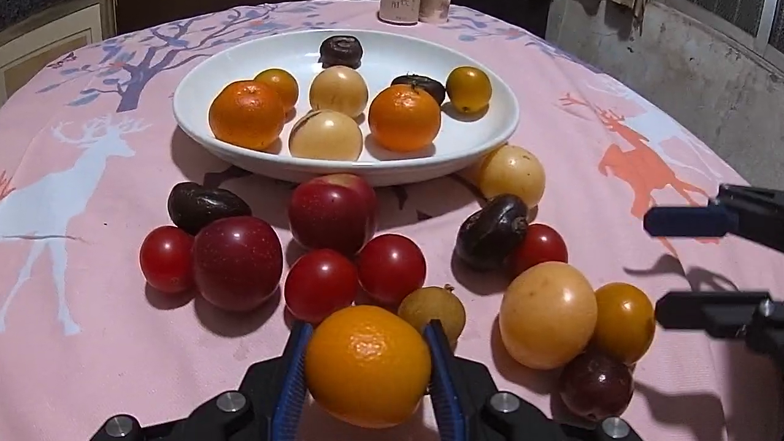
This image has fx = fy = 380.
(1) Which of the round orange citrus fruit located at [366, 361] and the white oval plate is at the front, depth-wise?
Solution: the round orange citrus fruit
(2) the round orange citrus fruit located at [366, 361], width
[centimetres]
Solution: 3.5 cm
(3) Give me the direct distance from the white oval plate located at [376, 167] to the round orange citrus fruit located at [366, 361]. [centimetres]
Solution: 10.5 cm
